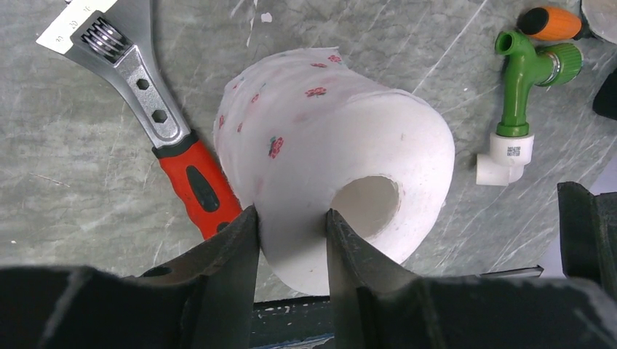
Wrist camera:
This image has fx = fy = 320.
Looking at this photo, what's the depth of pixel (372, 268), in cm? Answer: 7.8 cm
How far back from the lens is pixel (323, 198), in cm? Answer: 13.4 cm
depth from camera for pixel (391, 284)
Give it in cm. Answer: 6.5 cm
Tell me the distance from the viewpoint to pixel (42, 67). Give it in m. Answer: 0.167 m
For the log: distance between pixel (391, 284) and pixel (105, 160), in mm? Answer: 203 mm
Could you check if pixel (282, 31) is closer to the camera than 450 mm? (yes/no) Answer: yes
